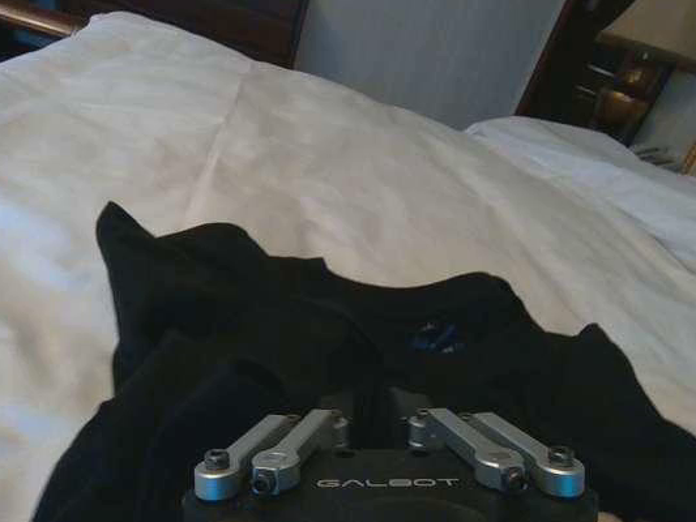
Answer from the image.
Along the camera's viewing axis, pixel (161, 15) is 100.4 in out.
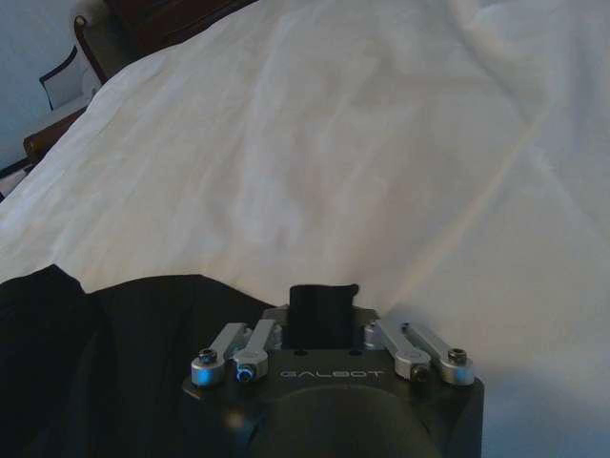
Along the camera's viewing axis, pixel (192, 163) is 18.1 in out.
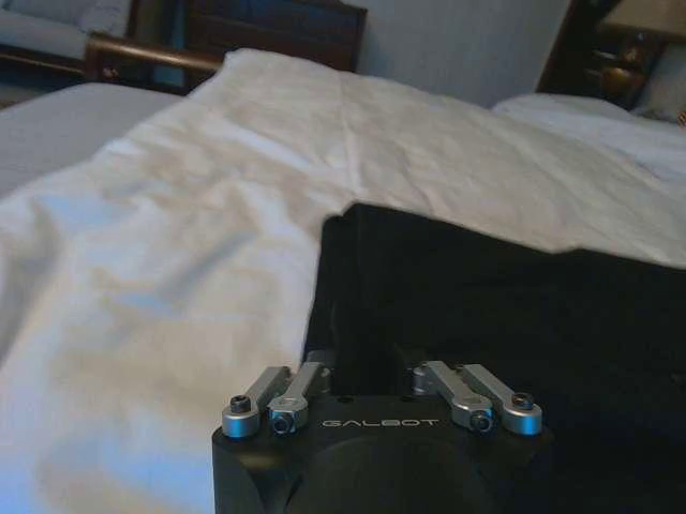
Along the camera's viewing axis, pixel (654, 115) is 80.6 in out.
